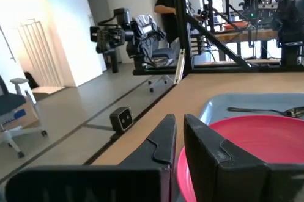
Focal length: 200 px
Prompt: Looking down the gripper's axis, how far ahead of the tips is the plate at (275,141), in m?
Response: 0.195 metres

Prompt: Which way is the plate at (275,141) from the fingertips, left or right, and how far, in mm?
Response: 182 millimetres to the right

